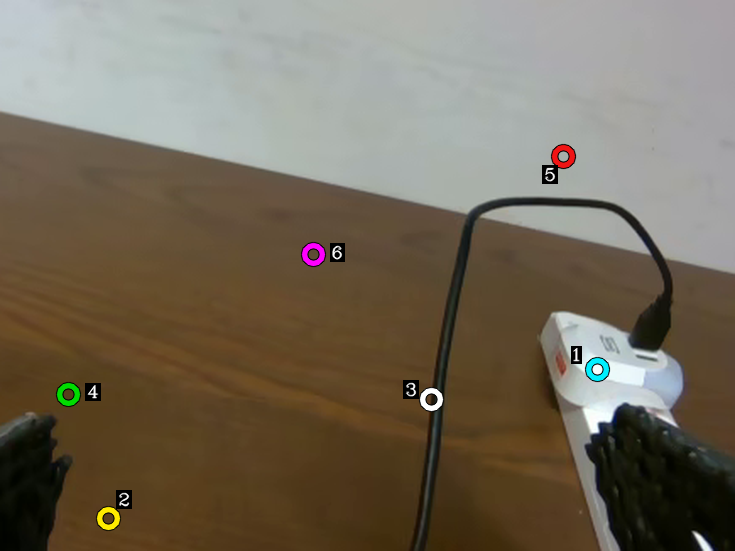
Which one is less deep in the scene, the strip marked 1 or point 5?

The strip marked 1.

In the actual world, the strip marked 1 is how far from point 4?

30.5cm.

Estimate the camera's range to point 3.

35.5cm.

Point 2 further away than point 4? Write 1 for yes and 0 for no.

0

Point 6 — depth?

48.1cm.

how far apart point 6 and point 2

28.0cm.

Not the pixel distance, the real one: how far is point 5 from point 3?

34.9cm.

